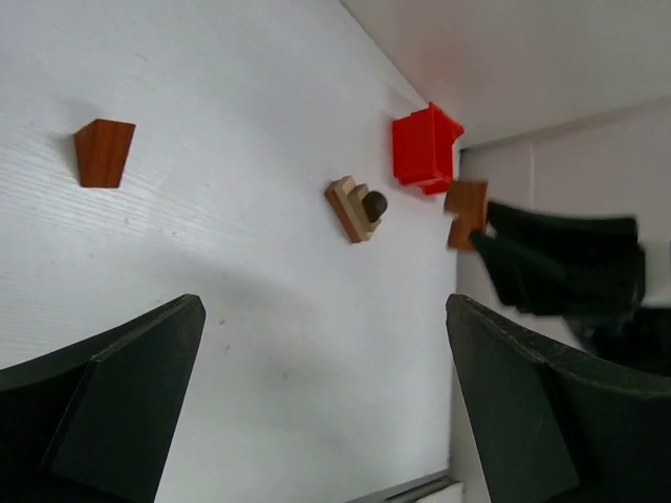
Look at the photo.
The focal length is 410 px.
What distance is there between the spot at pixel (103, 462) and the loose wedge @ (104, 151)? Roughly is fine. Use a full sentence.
A string stretched from the spot at pixel (103, 462) to the loose wedge @ (104, 151) would measure 11 inches.
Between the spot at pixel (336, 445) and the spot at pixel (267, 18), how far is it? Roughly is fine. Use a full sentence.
The straight-line distance between the spot at pixel (267, 18) and the spot at pixel (336, 445) is 21 inches.
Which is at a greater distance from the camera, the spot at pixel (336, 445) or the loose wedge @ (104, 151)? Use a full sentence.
Of the spot at pixel (336, 445) and the loose wedge @ (104, 151), the one sitting further away is the spot at pixel (336, 445).
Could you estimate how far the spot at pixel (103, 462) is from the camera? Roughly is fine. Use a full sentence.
The spot at pixel (103, 462) appears at a camera distance of 4 inches.
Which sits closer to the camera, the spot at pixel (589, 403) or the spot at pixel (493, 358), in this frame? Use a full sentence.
Between the spot at pixel (589, 403) and the spot at pixel (493, 358), the one that comes first in depth is the spot at pixel (589, 403).
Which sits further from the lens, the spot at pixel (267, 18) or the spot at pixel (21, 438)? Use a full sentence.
Out of the spot at pixel (21, 438) and the spot at pixel (267, 18), the one further from the camera is the spot at pixel (267, 18).
